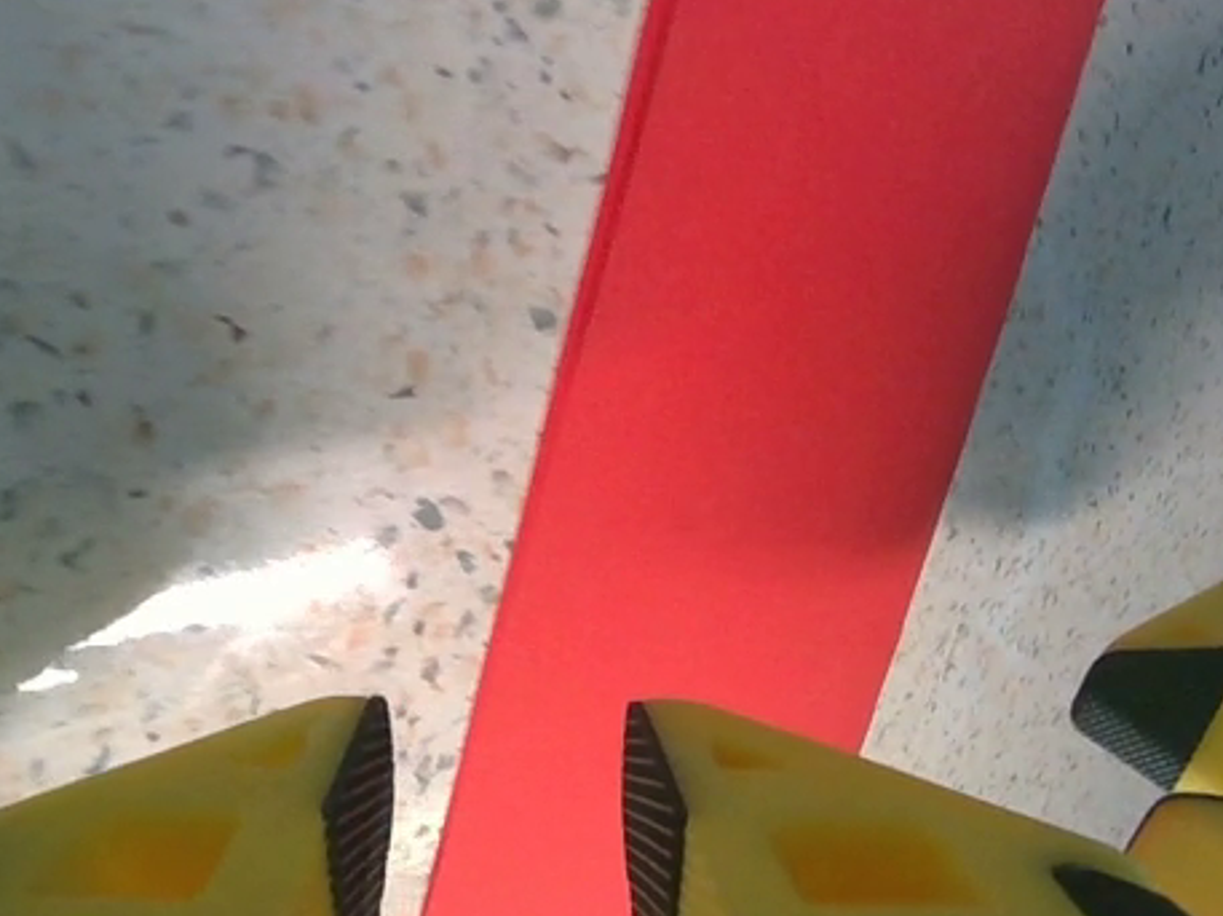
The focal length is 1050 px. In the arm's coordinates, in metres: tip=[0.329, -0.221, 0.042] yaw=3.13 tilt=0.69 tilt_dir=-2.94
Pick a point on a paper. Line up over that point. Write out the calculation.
Paper: at (814, 261)
Where the gripper would land: (334, 601)
Error right in the image: about 0.078 m
Error up in the image: about 0.027 m
Image right, in the arm's axes = (cos(yaw), sin(yaw)) = (cos(3.13), sin(3.13)) = (-1.000, 0.012)
Image up, in the arm's axes = (-sin(yaw), cos(yaw)) = (-0.012, -1.000)
Move = error right * image right + error up * image up = 0.078 * (-1.000, 0.012) + 0.027 * (-0.012, -1.000) = (-0.078, -0.026) m
Goal = tip + move = (0.329, -0.221) + (-0.078, -0.026) = (0.251, -0.247) m
Length of the move = sqrt((-0.078)^2 + (-0.026)^2) = 0.082 m
Lined up before the move (within 0.02 m)? 0.082 >= 0.02, so no
